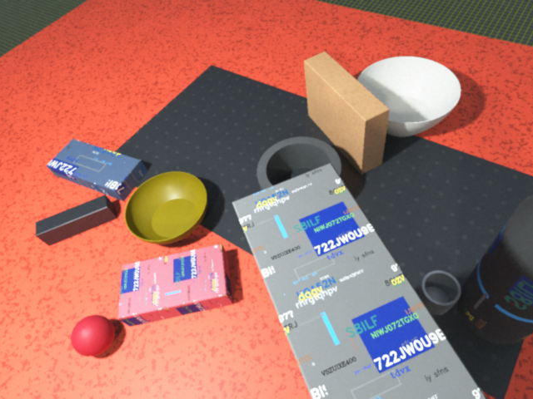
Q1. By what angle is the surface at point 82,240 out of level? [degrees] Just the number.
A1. 0

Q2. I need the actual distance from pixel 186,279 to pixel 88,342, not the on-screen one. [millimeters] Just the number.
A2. 106

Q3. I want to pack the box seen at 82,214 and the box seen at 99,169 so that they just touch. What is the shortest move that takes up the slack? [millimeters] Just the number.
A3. 10

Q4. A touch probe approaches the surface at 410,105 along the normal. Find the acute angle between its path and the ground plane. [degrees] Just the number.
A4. 90

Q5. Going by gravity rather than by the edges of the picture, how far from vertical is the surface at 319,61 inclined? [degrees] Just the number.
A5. 90

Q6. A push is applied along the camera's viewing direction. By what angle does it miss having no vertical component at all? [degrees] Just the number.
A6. 54

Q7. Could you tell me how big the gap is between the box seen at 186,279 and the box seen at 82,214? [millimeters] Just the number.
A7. 90

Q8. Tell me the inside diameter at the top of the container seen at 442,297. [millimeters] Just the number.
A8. 29

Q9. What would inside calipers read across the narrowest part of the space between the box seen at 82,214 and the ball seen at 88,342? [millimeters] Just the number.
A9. 130

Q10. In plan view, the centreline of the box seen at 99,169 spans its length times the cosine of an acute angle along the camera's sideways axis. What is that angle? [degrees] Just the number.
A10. 26

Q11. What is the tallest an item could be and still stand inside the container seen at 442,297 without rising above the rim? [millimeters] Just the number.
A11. 30

